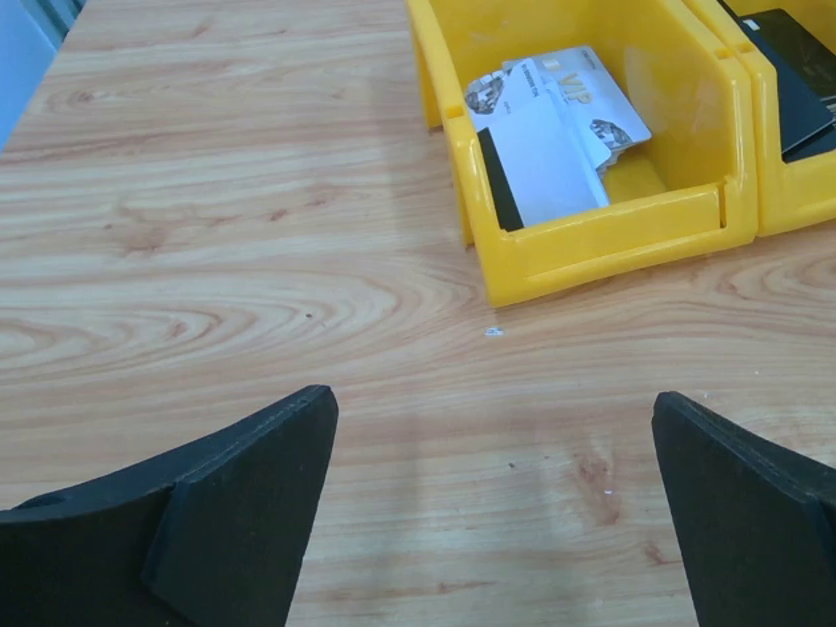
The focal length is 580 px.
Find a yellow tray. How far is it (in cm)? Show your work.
Pixel: (614, 236)
Endpoints: (450, 153), (750, 104)
Apparent size = sqrt((750 - 450)^2 + (153 - 104)^2) = 304 px
Real size ≈ 12.0 cm
Distance from the camera = focal length * real size / apparent size = 580 * 12.0 / 304 = 22.9 cm
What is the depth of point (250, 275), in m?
0.280
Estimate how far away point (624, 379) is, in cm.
24.2
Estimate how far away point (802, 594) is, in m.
0.079
